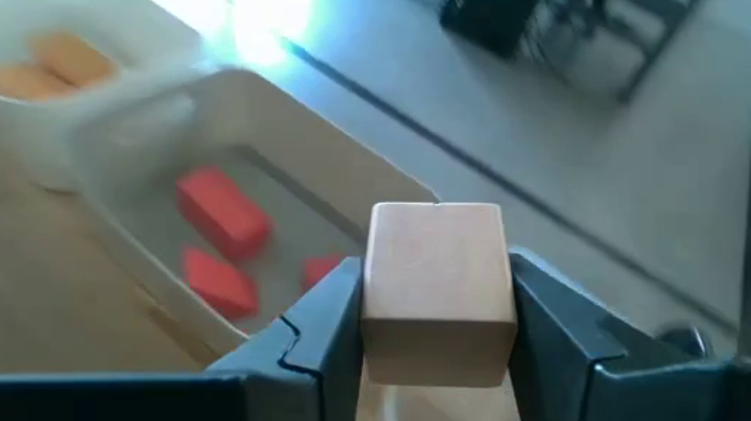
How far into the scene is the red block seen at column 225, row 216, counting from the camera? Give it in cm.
30.2
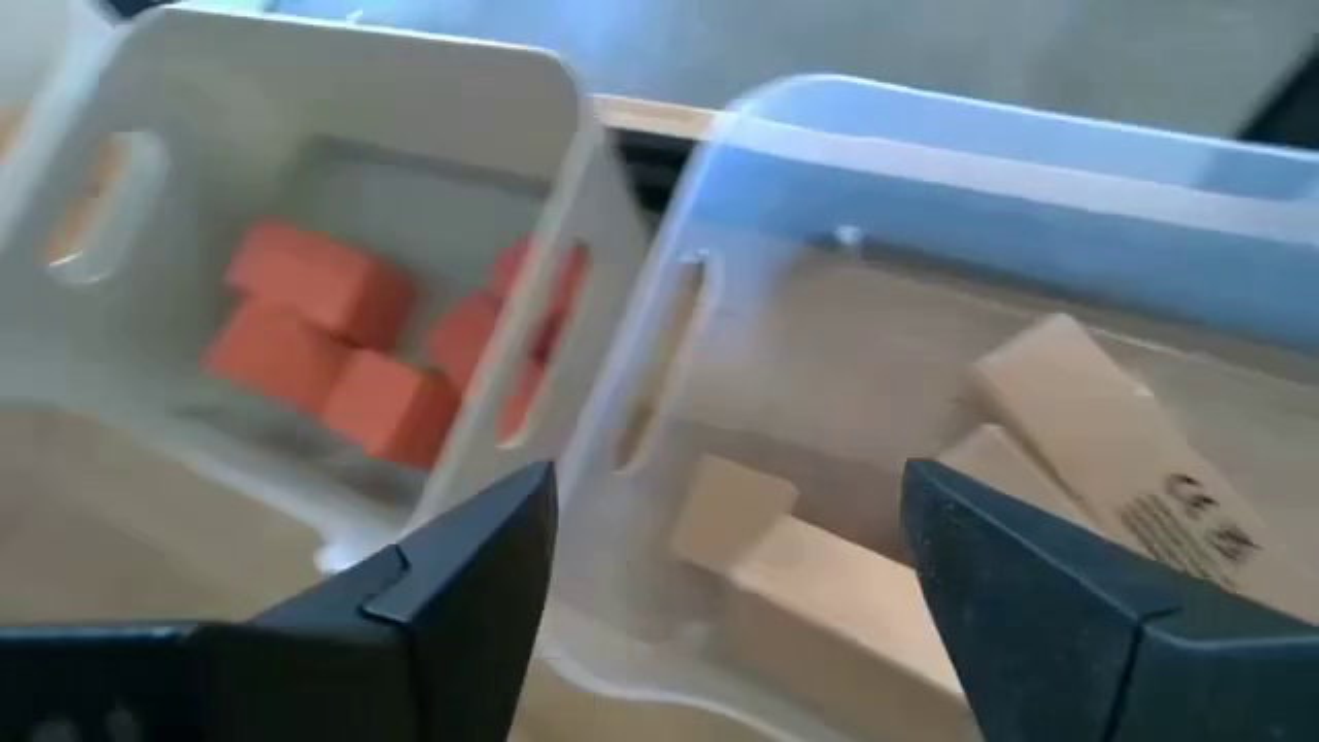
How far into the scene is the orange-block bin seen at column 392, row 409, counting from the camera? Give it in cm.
21.9
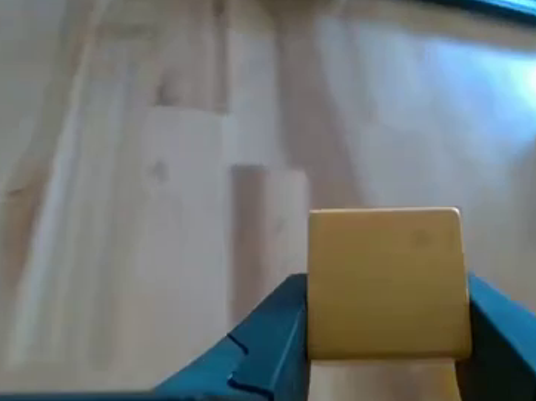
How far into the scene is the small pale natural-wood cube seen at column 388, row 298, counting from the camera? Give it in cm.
9.0
